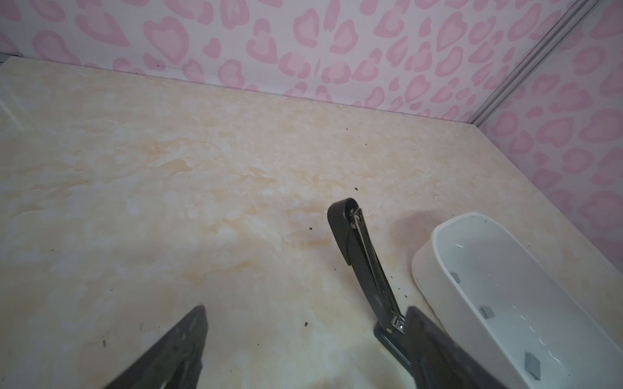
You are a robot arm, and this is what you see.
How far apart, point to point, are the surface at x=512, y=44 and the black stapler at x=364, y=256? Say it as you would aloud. twenty-nine inches
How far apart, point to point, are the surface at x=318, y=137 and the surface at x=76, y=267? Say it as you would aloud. fifteen inches
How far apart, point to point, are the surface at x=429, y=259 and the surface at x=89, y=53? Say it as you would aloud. twenty-six inches
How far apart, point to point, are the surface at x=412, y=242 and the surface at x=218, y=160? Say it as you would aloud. thirteen inches
